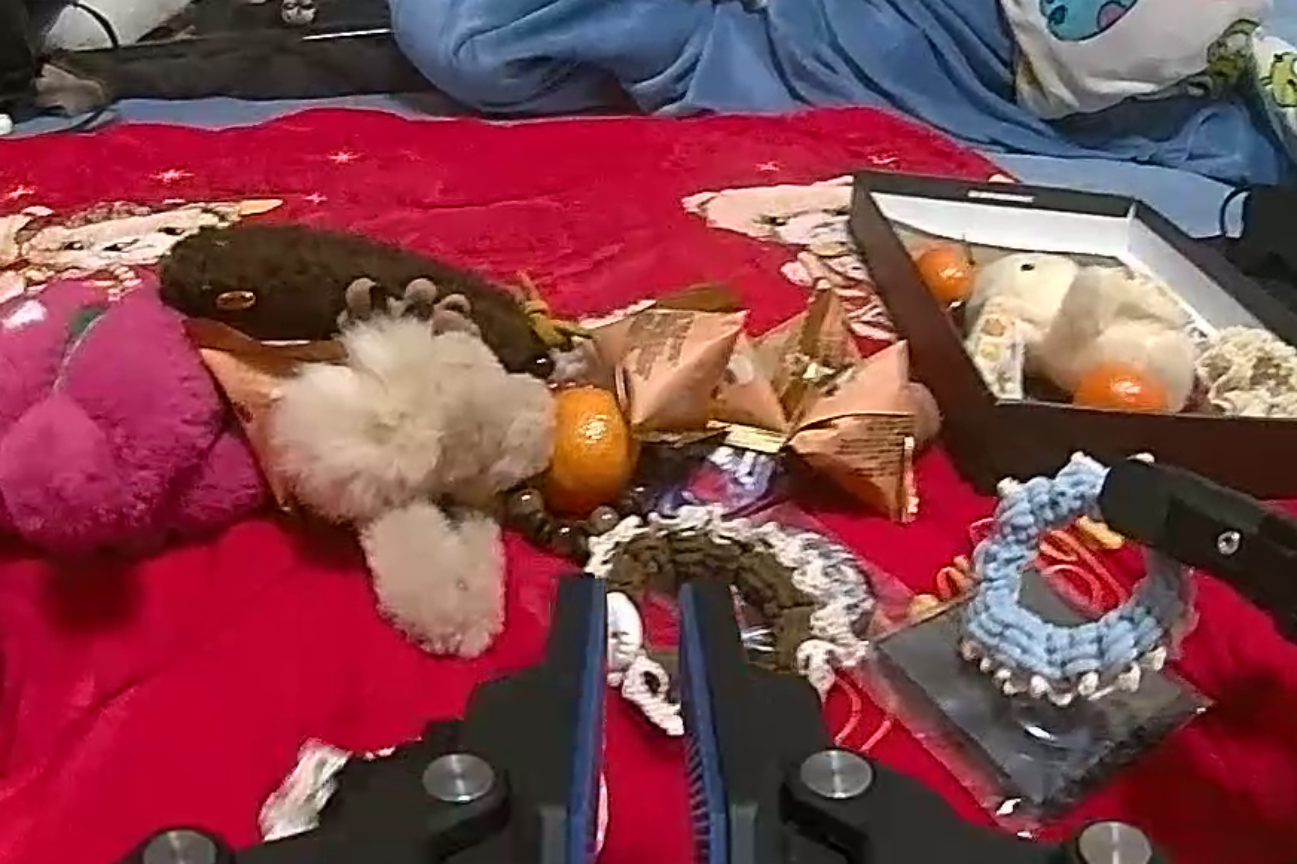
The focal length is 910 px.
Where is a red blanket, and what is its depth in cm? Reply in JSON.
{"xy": [147, 687], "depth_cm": 19.0}
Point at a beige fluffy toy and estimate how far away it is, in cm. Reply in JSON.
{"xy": [403, 439], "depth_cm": 22.7}
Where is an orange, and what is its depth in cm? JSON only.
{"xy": [594, 458], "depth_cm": 27.3}
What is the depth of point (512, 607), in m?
0.233
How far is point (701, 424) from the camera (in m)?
0.292
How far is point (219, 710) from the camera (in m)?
0.190
